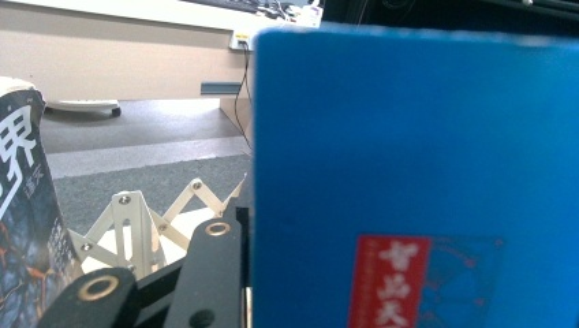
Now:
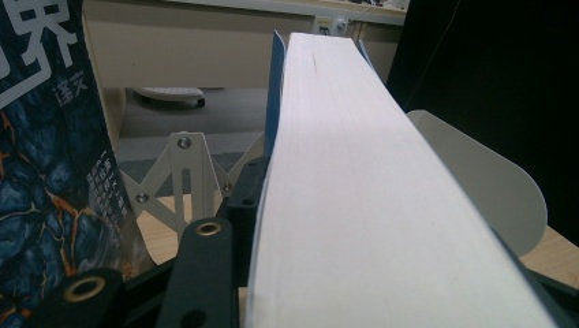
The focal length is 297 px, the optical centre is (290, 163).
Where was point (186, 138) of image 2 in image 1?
[126, 197]
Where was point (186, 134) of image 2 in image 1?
[126, 194]
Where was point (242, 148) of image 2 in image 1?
[166, 159]
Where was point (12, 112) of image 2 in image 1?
[5, 219]
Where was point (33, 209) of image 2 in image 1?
[20, 283]
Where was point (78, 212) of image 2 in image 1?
[44, 275]
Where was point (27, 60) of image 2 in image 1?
[10, 177]
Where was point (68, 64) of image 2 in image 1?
[31, 164]
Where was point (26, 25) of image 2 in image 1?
[8, 152]
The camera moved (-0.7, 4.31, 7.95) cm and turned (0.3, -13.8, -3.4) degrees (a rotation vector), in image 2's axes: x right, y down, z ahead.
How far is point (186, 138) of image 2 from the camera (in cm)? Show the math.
Same point in image 1: (126, 197)
Lens distortion: small
Without the rotation = (126, 197) rotated by (-0.3, 13.8, 3.4) degrees = (208, 188)
Parallax in y = 188 − 138 = 50 px
Pixels from centre = 188 − 163 = 25 px
Depth = (focal length × move down − pixels from centre × move ahead) / parallax = (297 × 4.31 − 25 × 7.95) / 50 = (1280.07 − 198.75) / 50 = 1081.32 / 50 = 21.6 cm
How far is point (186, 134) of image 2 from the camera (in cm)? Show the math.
Same point in image 1: (126, 194)
Lens distortion: small
Without the rotation = (126, 194) rotated by (-0.3, 13.8, 3.4) degrees = (208, 186)
Parallax in y = 186 − 134 = 52 px
Pixels from centre = 186 − 163 = 23 px
Depth = (focal length × move down − pixels from centre × move ahead) / parallax = (297 × 4.31 − 23 × 7.95) / 52 = (1280.07 − 182.85) / 52 = 1097.22 / 52 = 21.1 cm
